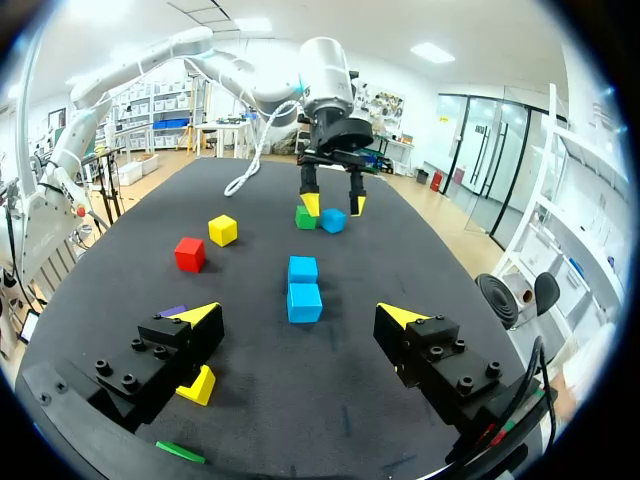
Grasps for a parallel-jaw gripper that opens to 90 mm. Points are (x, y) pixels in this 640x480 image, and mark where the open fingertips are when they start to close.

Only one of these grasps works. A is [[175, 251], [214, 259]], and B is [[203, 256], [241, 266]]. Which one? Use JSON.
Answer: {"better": "A", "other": "finger_hits_object"}

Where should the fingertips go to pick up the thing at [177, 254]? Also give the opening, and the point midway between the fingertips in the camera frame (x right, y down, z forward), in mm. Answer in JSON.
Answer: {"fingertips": [[172, 252], [216, 264]], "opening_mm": 70, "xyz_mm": [-145, 33, 244]}

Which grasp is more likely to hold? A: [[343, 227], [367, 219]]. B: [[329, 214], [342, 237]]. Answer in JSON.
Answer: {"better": "B", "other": "finger_hits_object"}

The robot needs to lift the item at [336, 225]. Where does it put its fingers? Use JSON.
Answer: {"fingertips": [[320, 232], [348, 222]]}

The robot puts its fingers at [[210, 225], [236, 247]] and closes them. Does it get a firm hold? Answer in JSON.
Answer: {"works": true}

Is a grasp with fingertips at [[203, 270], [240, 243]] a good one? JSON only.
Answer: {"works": false, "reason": "misses"}

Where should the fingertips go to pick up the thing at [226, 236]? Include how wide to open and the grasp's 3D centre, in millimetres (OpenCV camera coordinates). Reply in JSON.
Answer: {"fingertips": [[208, 232], [230, 243]], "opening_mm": 46, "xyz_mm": [-126, 8, 288]}

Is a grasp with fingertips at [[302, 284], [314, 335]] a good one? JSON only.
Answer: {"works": true}

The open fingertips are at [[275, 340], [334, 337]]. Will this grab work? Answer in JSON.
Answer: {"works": false, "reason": "misses"}

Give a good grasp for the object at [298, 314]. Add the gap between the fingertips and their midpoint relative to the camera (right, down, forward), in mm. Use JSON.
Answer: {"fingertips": [[278, 307], [325, 307]], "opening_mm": 51, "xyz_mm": [-4, 80, 213]}

